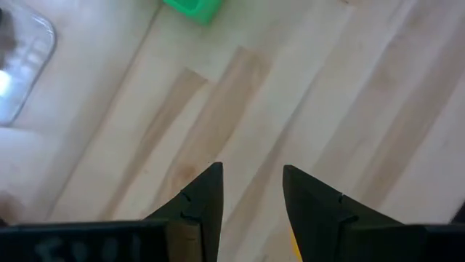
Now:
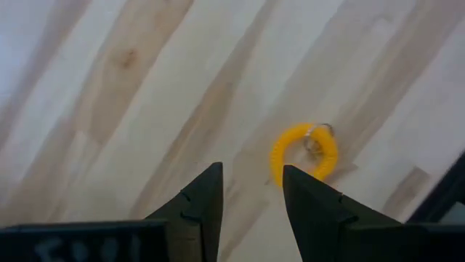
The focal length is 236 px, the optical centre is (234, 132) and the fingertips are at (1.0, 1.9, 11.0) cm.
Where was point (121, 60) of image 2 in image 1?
[185, 171]
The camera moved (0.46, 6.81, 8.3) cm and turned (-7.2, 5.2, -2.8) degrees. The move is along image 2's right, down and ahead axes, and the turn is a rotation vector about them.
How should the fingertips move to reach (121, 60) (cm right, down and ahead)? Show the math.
Same point in image 1: (185, 171)
Lens distortion: small
Corrected for the turn = (185, 171) rotated by (7.2, -5.2, 2.8) degrees = (162, 139)
Disparity in y = 139 - 60 = 79 px
Pixels from centre = 139 - 132 = 7 px
Depth = (focal length * move down - pixels from centre * move ahead) / disparity = (236 * 6.81 - 7 * 8.3) / 79 = (1607.16 - 58.1) / 79 = 1549.06 / 79 = 19.6 cm
Right of the camera = (x - centre x) * depth / focal length = (121 - 234) * 19.6 / 236 = -9.4 cm
Down from the camera = (y - centre y) * depth / focal length = (60 - 132) * 19.6 / 236 = -6.0 cm
From the fingertips = (right, down, depth) - fingertips = (-9.4, -6.0, 19.6) - (1.0, 1.9, 11.0) = (-10.4, -7.9, 8.6) cm
Would closing now pinch that exact spot? no
